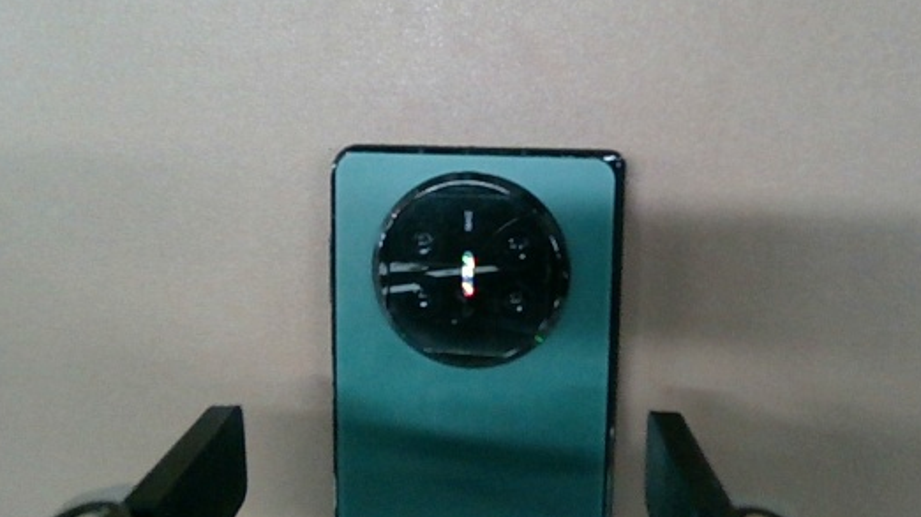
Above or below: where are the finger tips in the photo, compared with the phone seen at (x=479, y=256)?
Below.
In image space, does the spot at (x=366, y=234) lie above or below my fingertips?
Above.
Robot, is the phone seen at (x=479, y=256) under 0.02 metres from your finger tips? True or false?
False.
